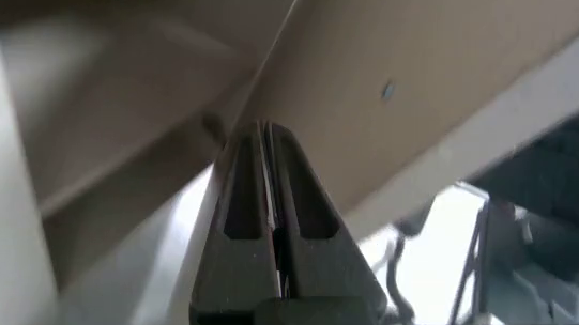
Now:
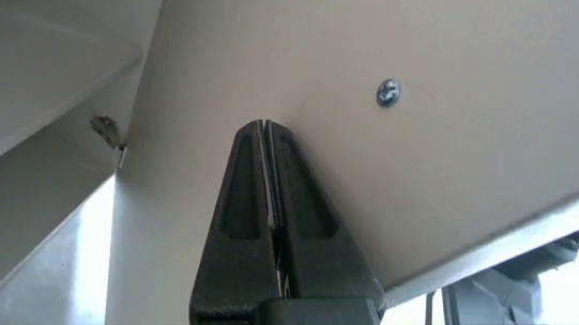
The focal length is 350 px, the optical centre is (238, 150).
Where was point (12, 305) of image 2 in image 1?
[124, 261]
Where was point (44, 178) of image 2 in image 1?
[164, 160]
